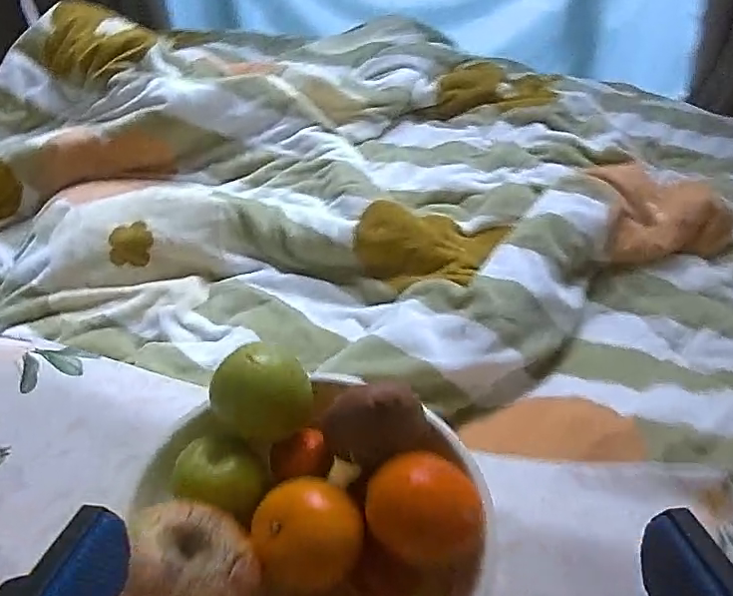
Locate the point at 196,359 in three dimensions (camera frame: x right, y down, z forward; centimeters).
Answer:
(-18.2, 6.5, 63.8)

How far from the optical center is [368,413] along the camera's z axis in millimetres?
296

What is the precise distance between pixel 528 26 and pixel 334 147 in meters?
0.720

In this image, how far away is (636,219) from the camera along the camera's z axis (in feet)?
2.475

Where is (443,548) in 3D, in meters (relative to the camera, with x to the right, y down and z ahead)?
(0.035, 0.114, 0.263)

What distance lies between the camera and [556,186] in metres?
0.778

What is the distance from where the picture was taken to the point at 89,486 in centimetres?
34.6

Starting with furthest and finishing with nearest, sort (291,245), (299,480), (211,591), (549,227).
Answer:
(291,245) > (549,227) > (299,480) > (211,591)

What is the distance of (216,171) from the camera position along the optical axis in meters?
0.891

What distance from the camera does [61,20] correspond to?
3.254 ft

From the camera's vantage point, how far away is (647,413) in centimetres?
53.7

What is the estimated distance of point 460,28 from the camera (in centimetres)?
134.1

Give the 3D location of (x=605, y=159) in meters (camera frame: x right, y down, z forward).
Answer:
(0.355, -0.211, 0.852)

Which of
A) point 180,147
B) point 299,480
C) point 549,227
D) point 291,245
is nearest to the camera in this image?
point 299,480

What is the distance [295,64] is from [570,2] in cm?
65.7

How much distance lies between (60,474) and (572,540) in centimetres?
31.9

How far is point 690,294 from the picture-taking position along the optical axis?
702 millimetres

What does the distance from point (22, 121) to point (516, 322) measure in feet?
3.088

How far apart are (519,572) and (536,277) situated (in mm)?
402

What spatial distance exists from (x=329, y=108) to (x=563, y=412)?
636 mm

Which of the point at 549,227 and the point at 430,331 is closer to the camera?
the point at 430,331

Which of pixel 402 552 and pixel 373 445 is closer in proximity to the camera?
pixel 402 552

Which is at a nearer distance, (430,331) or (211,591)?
(211,591)
